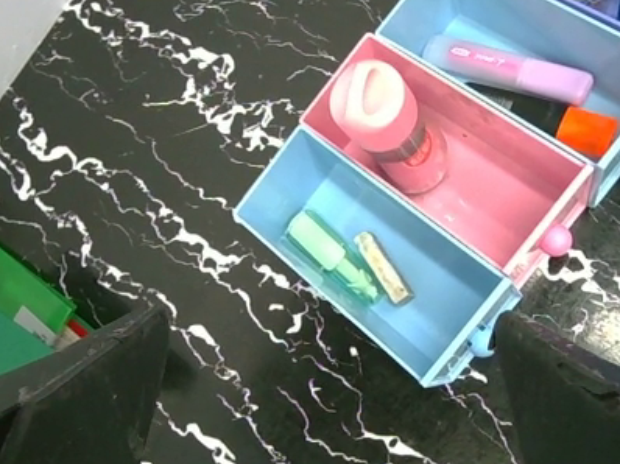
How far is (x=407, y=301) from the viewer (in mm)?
407

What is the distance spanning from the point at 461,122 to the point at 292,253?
0.15m

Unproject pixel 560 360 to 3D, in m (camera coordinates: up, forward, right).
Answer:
(-0.024, 0.110, 0.047)

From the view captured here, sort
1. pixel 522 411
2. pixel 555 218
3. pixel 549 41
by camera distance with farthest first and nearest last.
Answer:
pixel 549 41, pixel 555 218, pixel 522 411

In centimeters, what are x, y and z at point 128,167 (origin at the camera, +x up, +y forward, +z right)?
(5.6, 53.4, -15.6)

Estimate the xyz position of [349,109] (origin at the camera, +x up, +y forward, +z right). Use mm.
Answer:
(63, 316, 21)

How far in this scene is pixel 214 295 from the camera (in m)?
0.47

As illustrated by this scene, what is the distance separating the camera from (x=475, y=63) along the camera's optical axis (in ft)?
1.35

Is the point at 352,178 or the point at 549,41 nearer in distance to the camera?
the point at 549,41

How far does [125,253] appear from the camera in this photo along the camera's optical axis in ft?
1.68

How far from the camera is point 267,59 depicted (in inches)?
19.99

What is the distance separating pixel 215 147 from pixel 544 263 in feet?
0.90

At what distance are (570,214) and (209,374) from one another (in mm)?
278

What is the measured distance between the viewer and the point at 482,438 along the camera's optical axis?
376 millimetres

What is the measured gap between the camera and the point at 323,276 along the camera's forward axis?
41.4 cm

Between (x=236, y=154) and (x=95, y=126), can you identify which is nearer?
(x=236, y=154)

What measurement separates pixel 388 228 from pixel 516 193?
9.0 cm

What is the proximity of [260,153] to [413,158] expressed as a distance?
0.522 feet

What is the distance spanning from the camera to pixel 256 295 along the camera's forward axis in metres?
0.46

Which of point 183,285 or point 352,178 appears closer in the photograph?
point 352,178

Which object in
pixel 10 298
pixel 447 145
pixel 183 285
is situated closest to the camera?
pixel 447 145

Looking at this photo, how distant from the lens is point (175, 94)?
1.755ft

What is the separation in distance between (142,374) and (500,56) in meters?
0.35
